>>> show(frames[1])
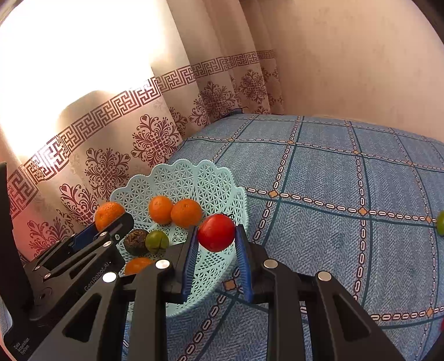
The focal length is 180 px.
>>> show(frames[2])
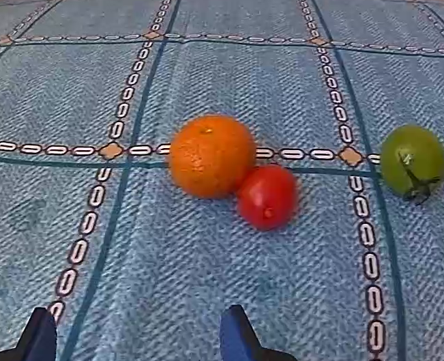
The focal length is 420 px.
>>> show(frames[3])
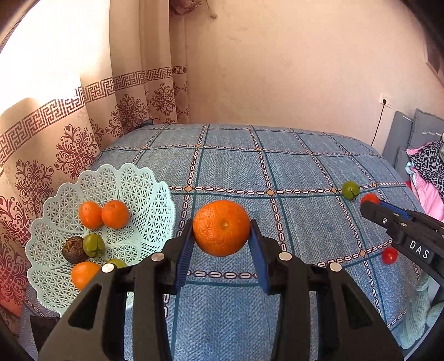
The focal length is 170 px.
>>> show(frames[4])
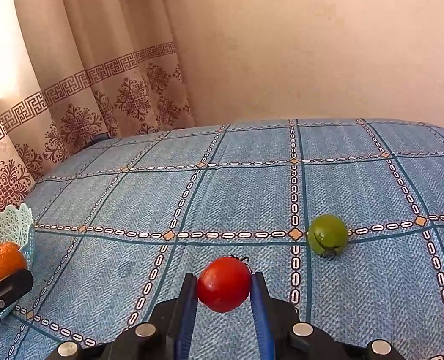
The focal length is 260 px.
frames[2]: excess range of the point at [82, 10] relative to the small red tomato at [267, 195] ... 182mm
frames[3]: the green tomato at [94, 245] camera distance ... 144mm
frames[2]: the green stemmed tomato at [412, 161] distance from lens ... 178mm
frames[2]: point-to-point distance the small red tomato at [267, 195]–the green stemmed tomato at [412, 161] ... 72mm
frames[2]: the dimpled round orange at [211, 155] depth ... 176mm
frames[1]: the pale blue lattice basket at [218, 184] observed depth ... 223mm
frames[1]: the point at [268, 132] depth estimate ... 356mm
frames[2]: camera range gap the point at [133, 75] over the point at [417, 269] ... 97mm
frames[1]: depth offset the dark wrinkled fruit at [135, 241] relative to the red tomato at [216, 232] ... 88mm
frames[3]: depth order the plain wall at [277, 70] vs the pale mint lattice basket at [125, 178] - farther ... the plain wall
